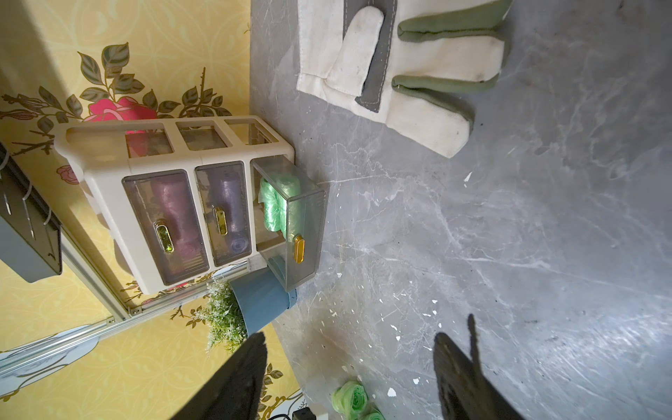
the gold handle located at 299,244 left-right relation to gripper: Left
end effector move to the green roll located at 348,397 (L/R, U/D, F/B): Right by 1 cm, down by 37 cm and forward by 17 cm
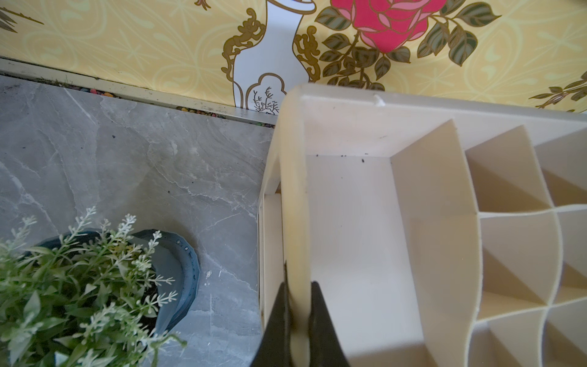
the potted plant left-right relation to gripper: Left
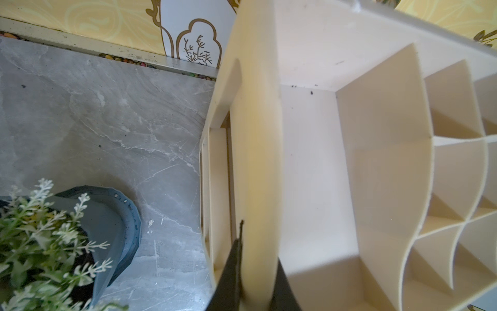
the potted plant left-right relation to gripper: Left
